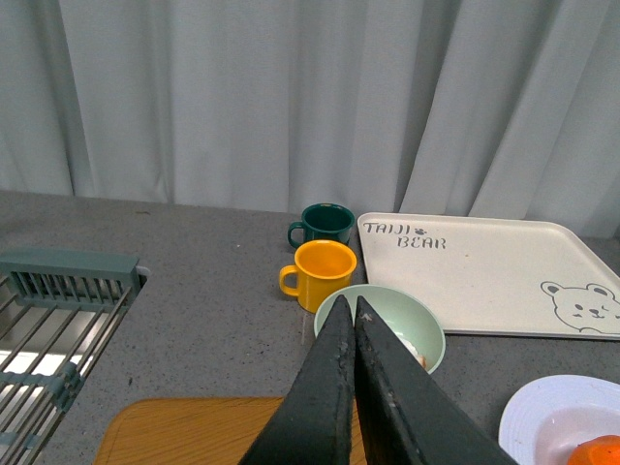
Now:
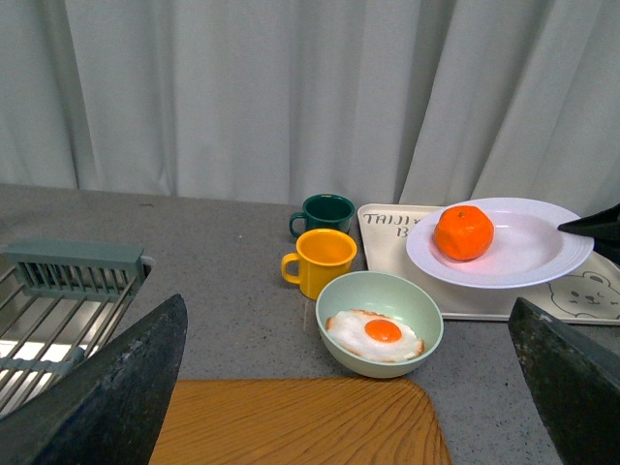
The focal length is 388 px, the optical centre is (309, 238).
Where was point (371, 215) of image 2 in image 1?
[371, 224]
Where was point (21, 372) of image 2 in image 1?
[12, 386]
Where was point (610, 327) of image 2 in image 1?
[615, 343]
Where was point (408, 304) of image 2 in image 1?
[409, 319]
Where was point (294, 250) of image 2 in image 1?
[292, 262]
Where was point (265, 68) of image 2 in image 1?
[264, 75]
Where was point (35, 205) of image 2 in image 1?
[29, 212]
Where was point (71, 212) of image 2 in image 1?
[66, 220]
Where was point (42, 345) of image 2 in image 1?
[35, 355]
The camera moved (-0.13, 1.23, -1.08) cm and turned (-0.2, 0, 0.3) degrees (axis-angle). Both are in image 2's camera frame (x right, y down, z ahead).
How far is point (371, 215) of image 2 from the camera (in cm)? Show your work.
Same point in image 1: (371, 224)
Lens distortion: small
Corrected for the turn = (371, 224) rotated by (0.2, 0, -0.3) degrees = (371, 222)
Parallax in y = 222 − 215 = 7 px, too small to triangulate
Depth ≈ 67.7 cm
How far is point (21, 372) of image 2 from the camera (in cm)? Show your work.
Same point in image 1: (12, 386)
Lens distortion: small
Corrected for the turn = (12, 386) rotated by (0.2, 0, -0.3) degrees = (13, 386)
Parallax in y = 386 − 372 = 14 px
Pixels from centre = 386 − 238 = 148 px
Depth = (focal length × move down − pixels from centre × move ahead) / parallax = (388 × 1.23 − 148 × (-1.08)) / 14 = (477.24 − (-159.84)) / 14 = 637.08 / 14 = 45.5 cm
